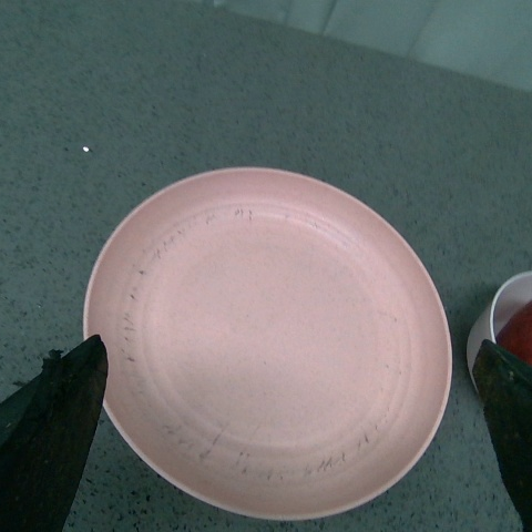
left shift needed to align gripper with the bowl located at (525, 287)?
no
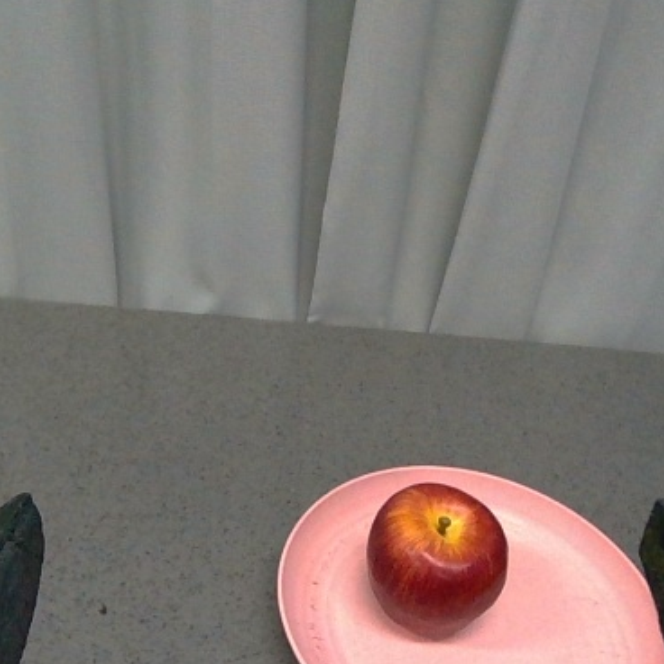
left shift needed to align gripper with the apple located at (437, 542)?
no
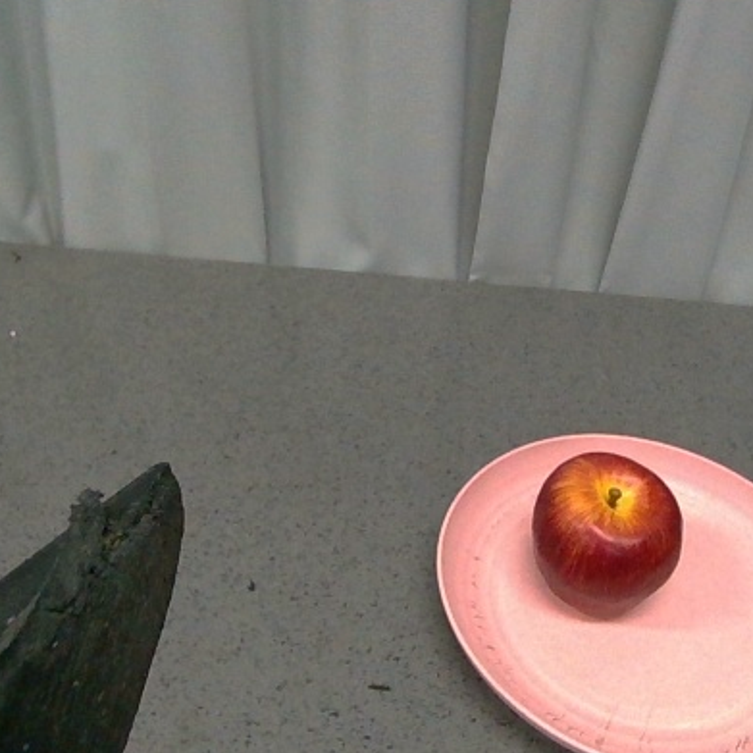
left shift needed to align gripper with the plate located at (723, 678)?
no
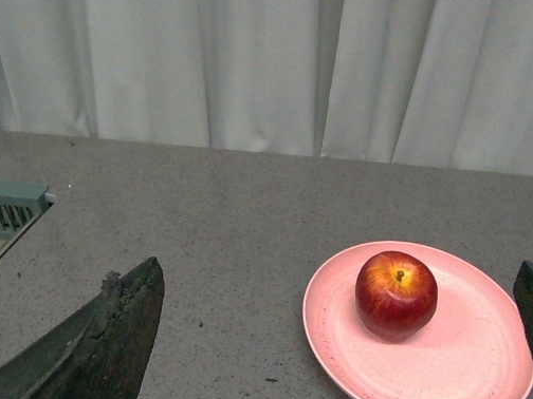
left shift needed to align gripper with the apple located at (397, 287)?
no
